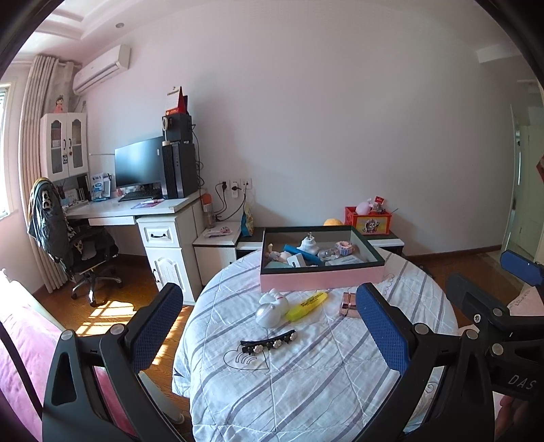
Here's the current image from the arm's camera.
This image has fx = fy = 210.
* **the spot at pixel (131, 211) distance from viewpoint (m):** 1.13
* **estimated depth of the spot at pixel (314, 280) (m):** 0.42
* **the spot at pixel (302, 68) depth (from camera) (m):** 1.27
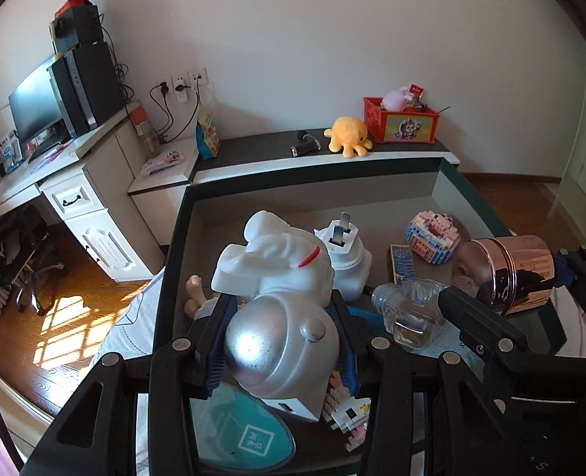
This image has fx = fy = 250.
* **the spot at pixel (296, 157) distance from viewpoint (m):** 0.94
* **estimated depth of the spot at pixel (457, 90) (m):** 1.00
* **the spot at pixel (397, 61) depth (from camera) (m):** 0.91
